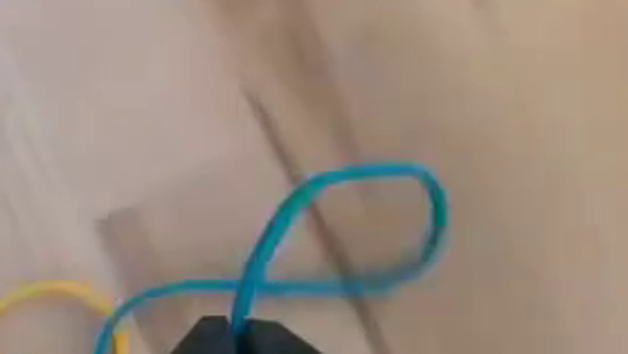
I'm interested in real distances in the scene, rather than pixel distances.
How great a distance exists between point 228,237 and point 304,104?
34mm

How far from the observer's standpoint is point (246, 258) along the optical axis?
0.522 ft

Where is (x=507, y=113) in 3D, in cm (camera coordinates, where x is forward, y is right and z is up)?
(16.9, 4.0, 1.3)

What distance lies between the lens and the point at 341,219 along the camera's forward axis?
0.162 m

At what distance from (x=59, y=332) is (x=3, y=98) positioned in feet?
0.179

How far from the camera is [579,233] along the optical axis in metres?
0.167

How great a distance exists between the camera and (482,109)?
0.169 metres

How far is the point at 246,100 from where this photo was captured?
0.164 meters

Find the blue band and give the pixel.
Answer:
[244,312]

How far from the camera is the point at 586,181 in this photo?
16.9 centimetres

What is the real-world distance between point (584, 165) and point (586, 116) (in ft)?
0.035

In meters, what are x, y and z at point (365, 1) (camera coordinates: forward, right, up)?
(0.170, 0.010, 0.038)

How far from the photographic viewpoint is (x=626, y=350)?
0.164 meters

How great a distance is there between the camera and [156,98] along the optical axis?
0.162 m

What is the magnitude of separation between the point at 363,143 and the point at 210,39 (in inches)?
1.61
